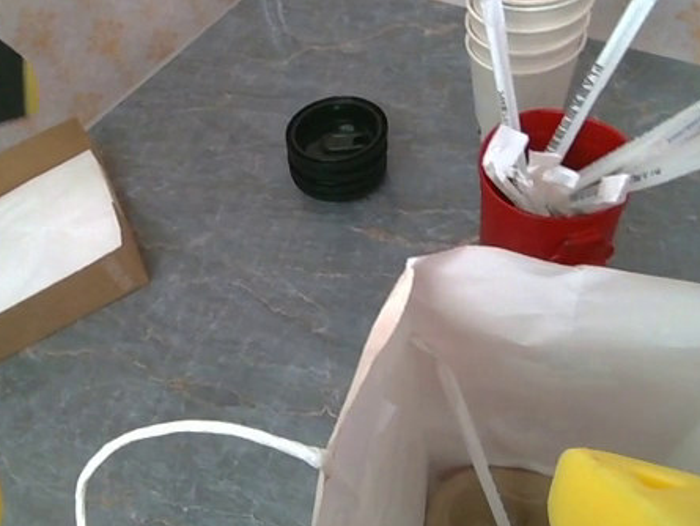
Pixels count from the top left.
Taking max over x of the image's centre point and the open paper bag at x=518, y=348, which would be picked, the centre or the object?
The object.
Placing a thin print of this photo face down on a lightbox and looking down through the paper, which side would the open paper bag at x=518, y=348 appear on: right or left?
Left.
